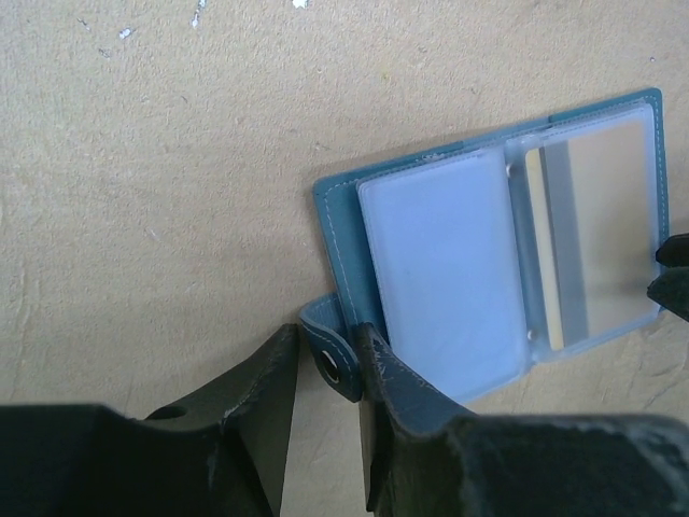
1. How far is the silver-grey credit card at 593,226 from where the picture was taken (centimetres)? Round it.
17
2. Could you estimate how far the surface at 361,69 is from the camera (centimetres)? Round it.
14
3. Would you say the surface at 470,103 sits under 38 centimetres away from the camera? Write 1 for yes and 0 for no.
1
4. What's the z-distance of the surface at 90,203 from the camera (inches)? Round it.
5
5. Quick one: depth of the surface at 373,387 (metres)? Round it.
0.09
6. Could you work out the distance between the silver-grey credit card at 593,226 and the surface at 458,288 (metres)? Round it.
0.07
